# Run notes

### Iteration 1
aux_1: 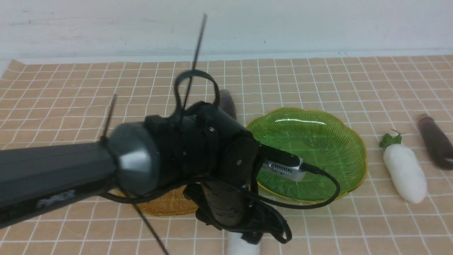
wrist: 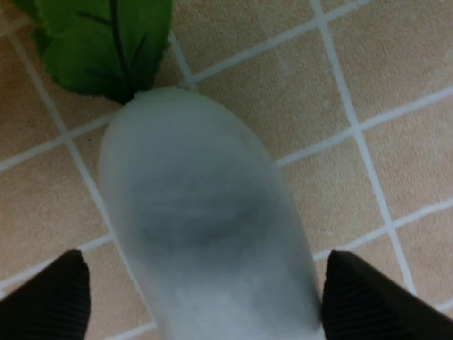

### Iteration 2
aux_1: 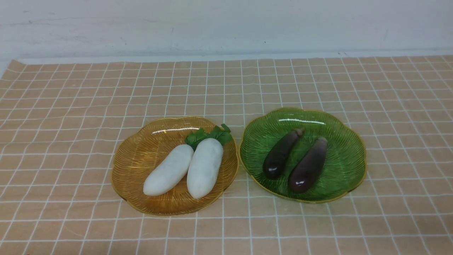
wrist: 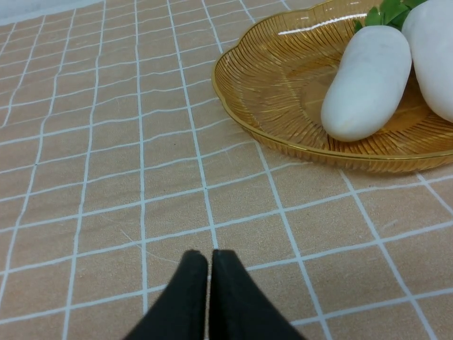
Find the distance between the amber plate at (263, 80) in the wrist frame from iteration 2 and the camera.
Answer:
0.404 m
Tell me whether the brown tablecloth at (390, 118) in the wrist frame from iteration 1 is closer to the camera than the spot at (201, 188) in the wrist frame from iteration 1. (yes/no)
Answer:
No
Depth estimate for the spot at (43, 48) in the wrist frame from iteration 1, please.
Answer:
0.143 m
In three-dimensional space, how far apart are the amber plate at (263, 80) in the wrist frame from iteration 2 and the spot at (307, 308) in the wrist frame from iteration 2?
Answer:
0.232 m
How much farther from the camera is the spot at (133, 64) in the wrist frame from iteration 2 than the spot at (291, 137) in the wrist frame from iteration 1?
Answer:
0.327 m
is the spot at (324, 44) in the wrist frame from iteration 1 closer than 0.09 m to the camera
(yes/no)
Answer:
No
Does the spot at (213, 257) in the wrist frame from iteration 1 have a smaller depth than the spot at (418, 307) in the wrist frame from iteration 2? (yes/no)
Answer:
Yes
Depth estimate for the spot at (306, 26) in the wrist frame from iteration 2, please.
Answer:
0.417 m
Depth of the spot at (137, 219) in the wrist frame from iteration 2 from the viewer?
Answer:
0.302 m
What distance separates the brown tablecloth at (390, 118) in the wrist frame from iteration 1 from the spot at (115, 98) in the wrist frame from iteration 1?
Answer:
0.099 m
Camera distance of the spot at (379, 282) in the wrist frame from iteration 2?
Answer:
0.241 m
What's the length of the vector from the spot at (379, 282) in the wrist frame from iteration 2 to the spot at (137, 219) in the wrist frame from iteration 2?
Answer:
0.162 m
